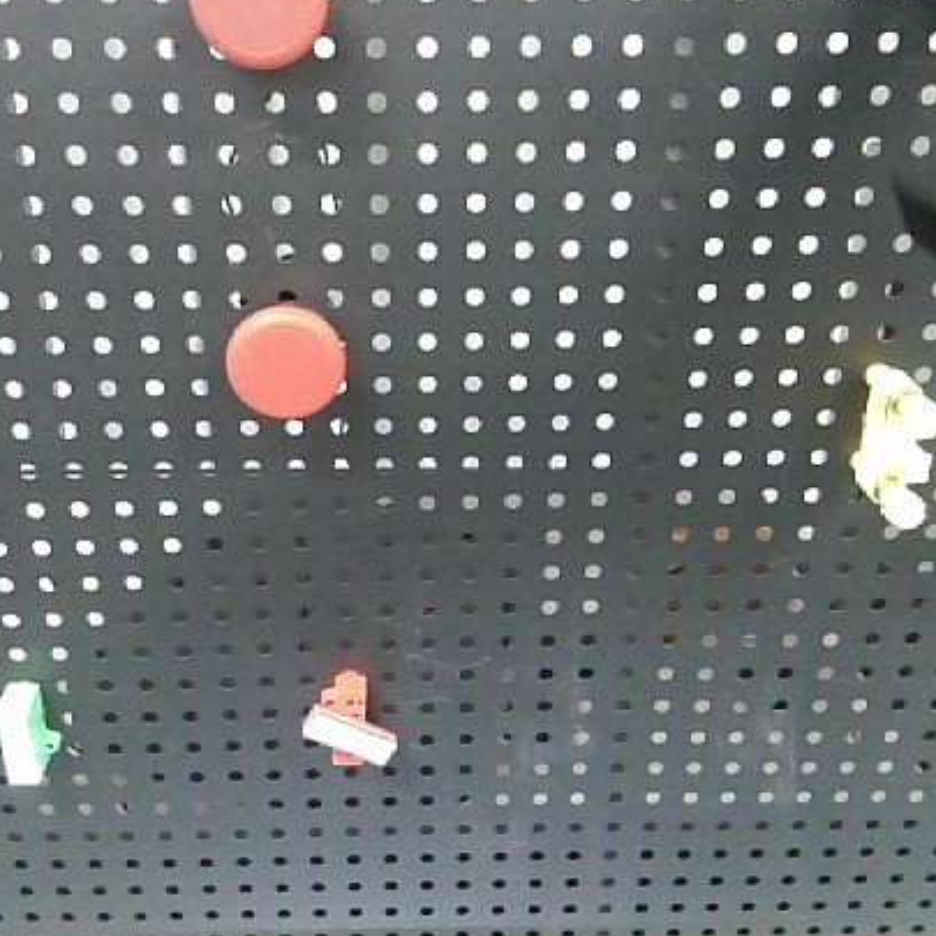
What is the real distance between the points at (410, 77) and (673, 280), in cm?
11.0
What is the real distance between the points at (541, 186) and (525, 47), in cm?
4.2
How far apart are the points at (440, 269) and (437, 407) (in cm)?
5.0
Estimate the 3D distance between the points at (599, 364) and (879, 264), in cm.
9.9
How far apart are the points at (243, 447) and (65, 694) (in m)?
0.132
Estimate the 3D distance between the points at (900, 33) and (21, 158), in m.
0.278
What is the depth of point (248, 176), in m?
0.363
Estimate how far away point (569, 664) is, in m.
0.452
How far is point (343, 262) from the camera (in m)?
0.378
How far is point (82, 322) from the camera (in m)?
0.381
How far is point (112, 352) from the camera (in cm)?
38.6
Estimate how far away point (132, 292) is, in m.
0.376
